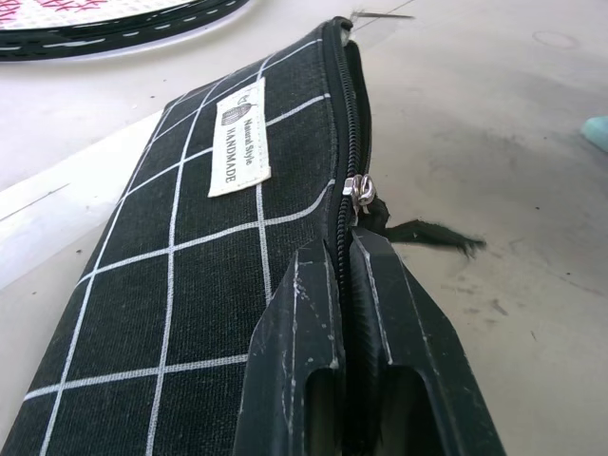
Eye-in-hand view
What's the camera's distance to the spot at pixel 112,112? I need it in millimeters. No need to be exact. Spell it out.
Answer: two hundred thirty-one millimetres
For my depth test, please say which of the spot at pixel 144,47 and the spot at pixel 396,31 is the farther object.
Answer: the spot at pixel 396,31
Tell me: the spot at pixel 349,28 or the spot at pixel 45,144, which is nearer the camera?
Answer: the spot at pixel 349,28
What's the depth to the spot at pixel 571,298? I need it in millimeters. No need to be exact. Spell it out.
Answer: one hundred fifty-nine millimetres
